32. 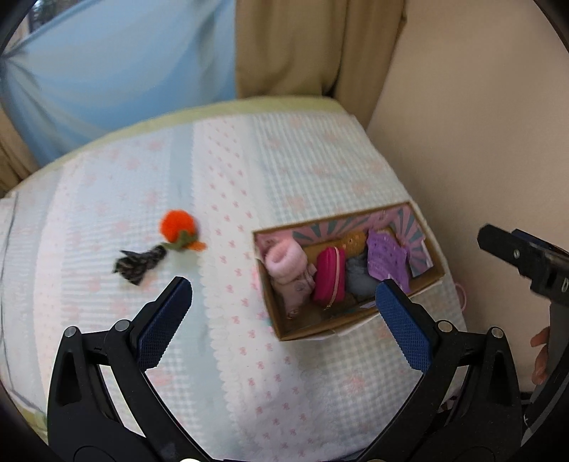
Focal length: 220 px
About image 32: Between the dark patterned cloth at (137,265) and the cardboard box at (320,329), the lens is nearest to the cardboard box.
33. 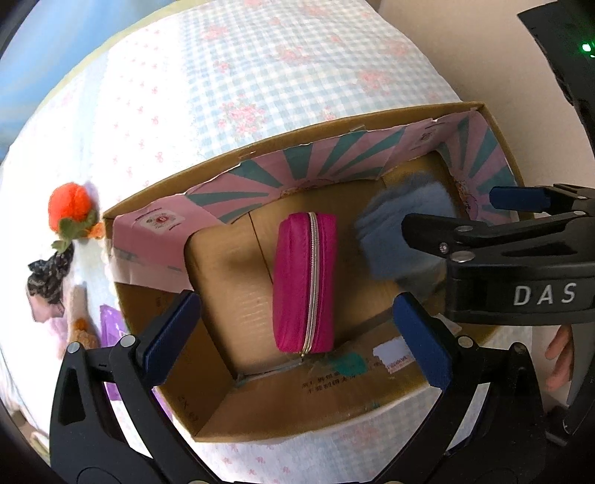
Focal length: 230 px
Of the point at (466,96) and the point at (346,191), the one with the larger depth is the point at (466,96).
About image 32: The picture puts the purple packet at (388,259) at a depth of 34.7 centimeters.
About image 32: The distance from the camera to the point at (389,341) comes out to 33.2 centimeters.
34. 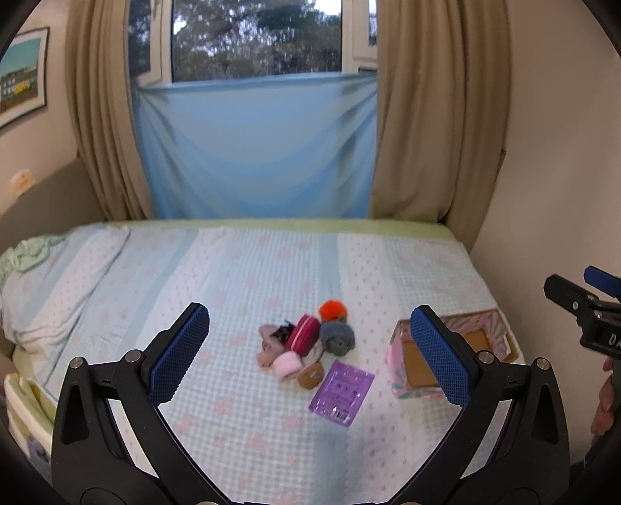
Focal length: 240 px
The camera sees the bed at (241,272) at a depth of 76.2 centimeters.
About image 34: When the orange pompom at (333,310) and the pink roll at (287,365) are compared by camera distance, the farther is the orange pompom.
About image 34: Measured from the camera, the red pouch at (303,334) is 52.1 centimeters away.
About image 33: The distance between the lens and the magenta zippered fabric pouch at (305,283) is 13.3 centimeters.
